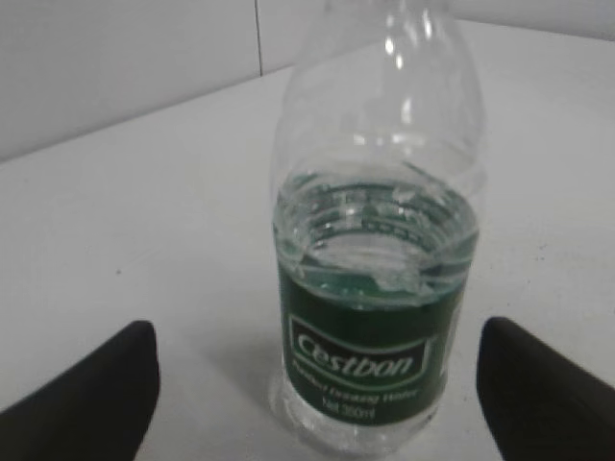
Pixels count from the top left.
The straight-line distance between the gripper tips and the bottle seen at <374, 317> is 18mm.
